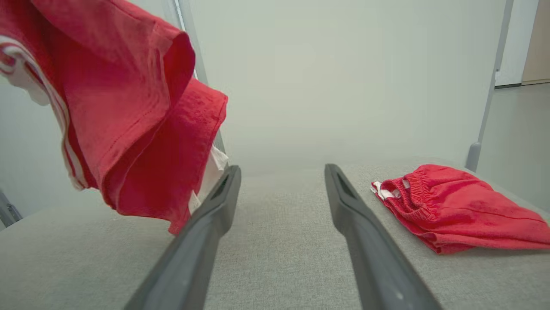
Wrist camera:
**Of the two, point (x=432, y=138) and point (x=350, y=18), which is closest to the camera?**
Point (x=350, y=18), it seems.

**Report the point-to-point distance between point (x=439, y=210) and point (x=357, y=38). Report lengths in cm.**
Looks like 58.7 cm.

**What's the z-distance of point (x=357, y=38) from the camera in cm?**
65.2 cm, roughly.

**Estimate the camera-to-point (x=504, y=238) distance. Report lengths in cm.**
It's about 23.0 cm away.

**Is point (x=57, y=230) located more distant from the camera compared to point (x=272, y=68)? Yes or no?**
No

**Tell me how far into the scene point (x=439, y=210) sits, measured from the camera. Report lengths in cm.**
I'd estimate 25.8 cm.

